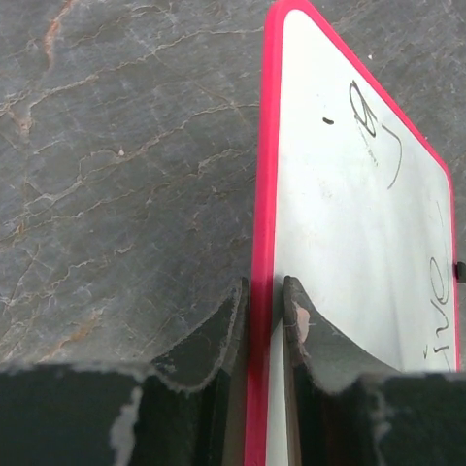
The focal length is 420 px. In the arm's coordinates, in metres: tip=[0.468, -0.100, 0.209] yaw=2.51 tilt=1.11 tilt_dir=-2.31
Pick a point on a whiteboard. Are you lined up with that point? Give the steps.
Whiteboard: pixel (354, 194)
Where the gripper would land if lowered straight down: (215, 308)
Offset right in the image ≈ 0.051 m
Offset up in the image ≈ 0.049 m
Image right, in the arm's axes = (cos(yaw), sin(yaw)) = (cos(2.51), sin(2.51)) = (-0.807, 0.590)
Image up, in the arm's axes = (-sin(yaw), cos(yaw)) = (-0.590, -0.807)
Move = offset right × image right + offset up × image up = 0.051 × (-0.807, 0.590) + 0.049 × (-0.590, -0.807) = (-0.070, -0.009) m
Target = tip + move = (0.468, -0.100) + (-0.070, -0.009) = (0.398, -0.109) m
Distance to move = √((-0.070)² + (-0.009)²) = 0.071 m
Lined up (within 0.02 m)? 0.071 ≥ 0.02, so no
